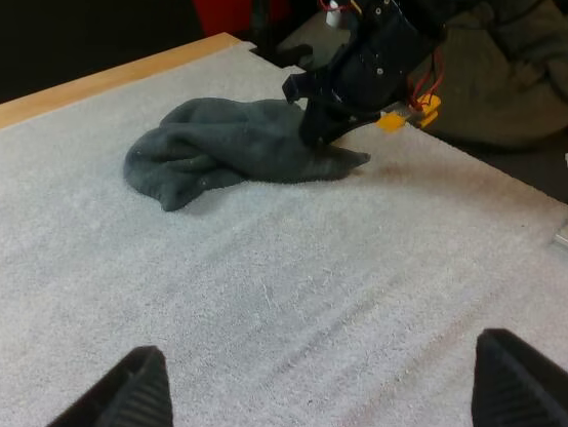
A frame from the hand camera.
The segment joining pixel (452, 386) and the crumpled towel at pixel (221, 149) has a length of 29.3 cm.
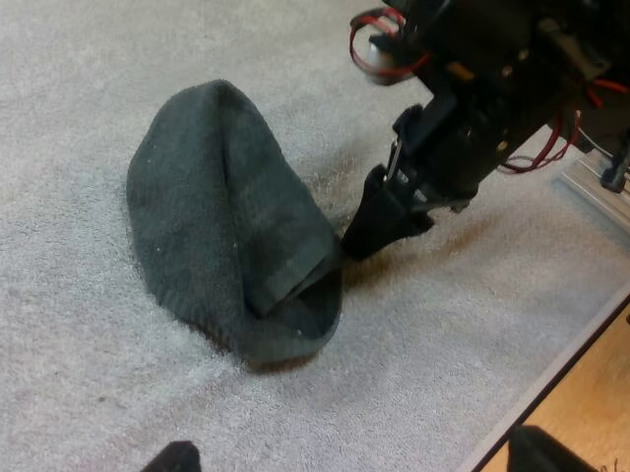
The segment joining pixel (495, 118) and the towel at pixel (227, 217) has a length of 17.9 cm.
